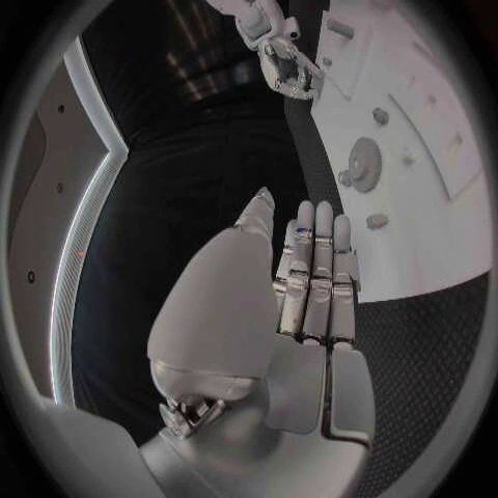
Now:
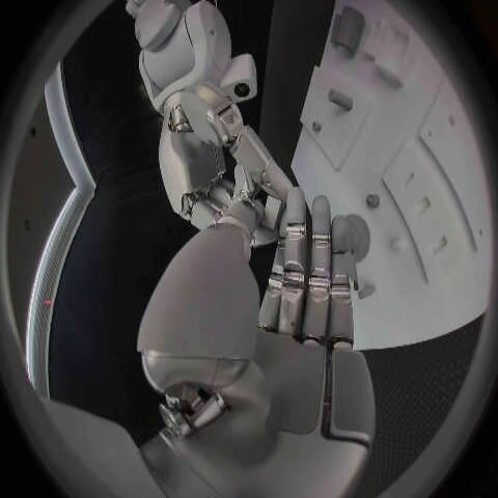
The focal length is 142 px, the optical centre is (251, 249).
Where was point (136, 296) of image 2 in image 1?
[162, 242]
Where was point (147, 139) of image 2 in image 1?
[177, 101]
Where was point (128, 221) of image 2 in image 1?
[158, 177]
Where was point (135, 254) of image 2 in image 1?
[164, 206]
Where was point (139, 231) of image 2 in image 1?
[169, 186]
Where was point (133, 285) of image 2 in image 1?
[160, 233]
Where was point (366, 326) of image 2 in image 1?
[378, 269]
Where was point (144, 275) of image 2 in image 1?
[171, 224]
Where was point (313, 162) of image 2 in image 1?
[328, 99]
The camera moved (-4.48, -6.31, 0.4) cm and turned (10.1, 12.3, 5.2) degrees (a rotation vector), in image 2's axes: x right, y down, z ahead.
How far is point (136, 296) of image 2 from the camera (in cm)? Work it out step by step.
In image 1: (162, 242)
Lens distortion: too large to triangulate
Estimated depth ≈ 62.1 cm
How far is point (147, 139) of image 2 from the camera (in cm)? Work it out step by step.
In image 1: (177, 101)
Lens distortion: too large to triangulate
Estimated depth ≈ 90.1 cm
